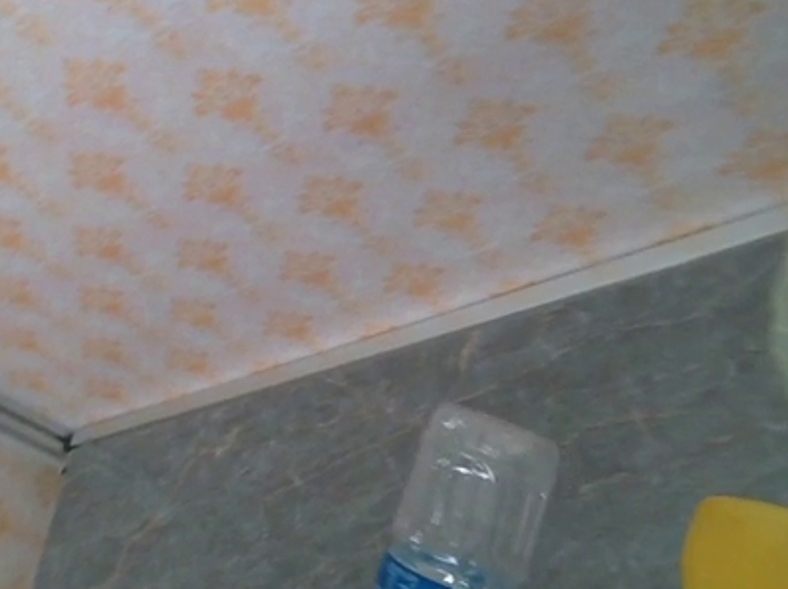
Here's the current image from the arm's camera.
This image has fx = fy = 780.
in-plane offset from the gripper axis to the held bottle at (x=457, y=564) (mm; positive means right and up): (72, -207)
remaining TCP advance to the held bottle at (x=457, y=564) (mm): 178
